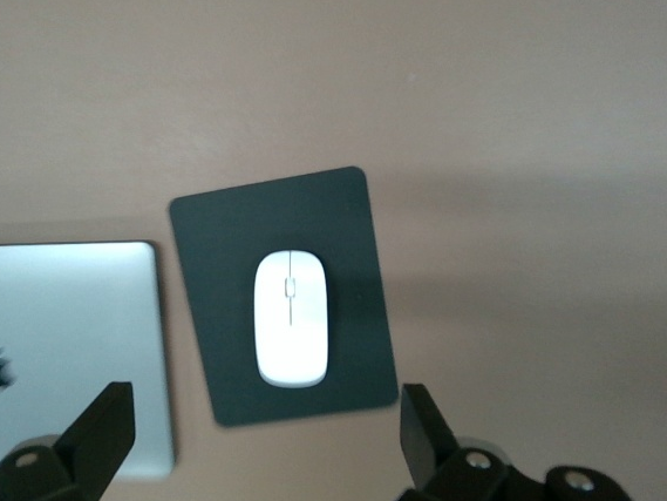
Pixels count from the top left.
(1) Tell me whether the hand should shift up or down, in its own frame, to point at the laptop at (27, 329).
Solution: down
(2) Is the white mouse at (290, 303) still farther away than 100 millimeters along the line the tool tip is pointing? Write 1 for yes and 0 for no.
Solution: 1
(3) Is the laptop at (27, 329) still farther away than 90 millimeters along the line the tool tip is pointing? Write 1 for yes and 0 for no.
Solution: 1
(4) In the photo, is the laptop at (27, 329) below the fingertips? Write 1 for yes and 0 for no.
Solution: 0
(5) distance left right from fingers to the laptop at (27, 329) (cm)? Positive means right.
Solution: -21.8
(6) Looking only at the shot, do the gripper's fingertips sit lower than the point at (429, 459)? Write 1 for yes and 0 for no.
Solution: 0
